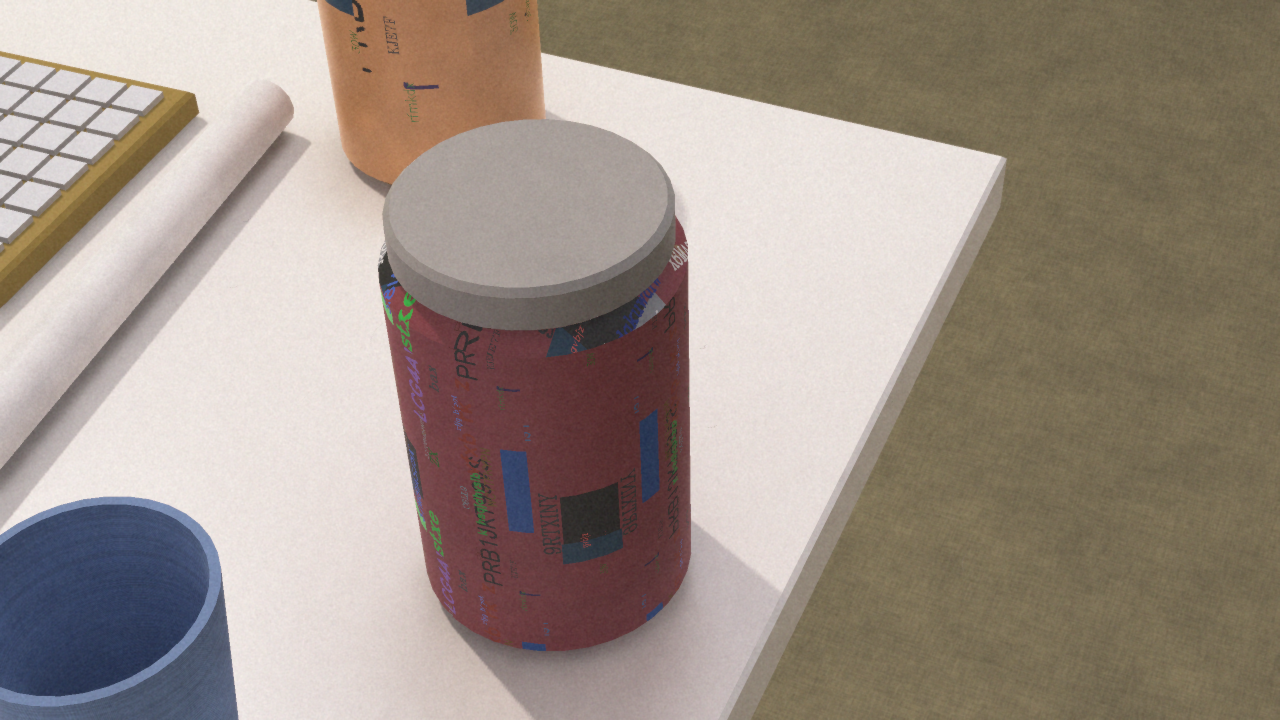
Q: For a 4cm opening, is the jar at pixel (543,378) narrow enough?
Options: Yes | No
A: No
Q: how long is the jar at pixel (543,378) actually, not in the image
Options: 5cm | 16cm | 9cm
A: 16cm
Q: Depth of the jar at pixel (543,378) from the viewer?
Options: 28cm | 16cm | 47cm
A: 47cm
